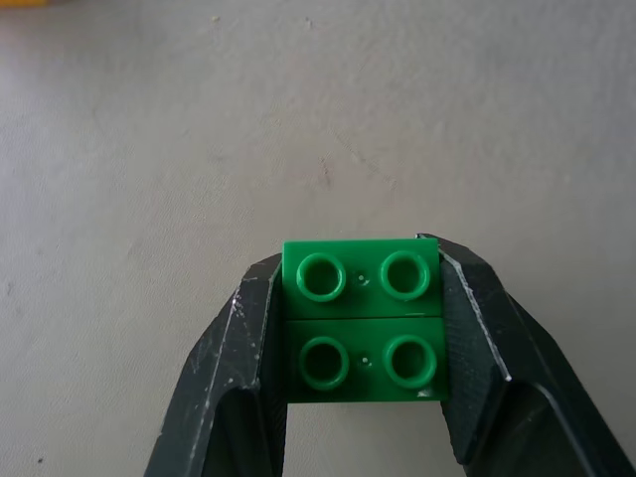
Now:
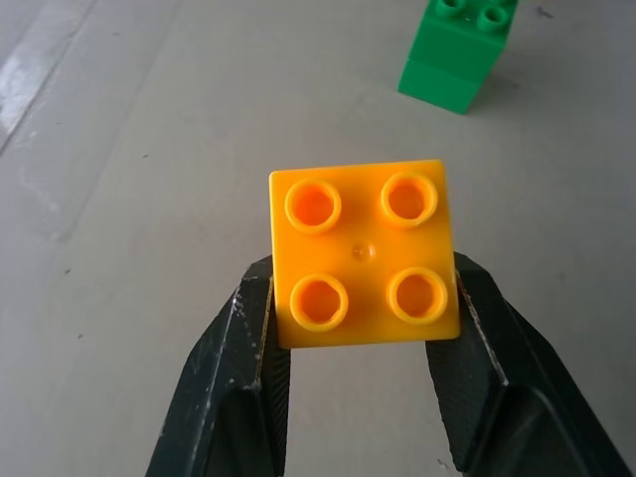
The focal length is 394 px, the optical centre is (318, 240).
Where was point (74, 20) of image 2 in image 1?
out of view
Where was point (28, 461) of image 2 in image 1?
out of view
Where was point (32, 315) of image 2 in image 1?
out of view
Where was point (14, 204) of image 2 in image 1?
out of view
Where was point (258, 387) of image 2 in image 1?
on the gripper
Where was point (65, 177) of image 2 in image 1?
out of view
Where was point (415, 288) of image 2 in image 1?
moved
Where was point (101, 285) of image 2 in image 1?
out of view
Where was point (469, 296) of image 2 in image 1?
on the gripper
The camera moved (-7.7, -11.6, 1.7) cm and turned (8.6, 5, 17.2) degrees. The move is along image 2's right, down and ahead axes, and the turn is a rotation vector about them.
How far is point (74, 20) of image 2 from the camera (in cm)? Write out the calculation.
Match in image 1: out of view, so can't triangulate
Depth by eye ≈ 17.5 cm
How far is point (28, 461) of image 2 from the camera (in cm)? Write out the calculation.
Match in image 1: out of view, so can't triangulate
Depth by eye ≈ 11.4 cm
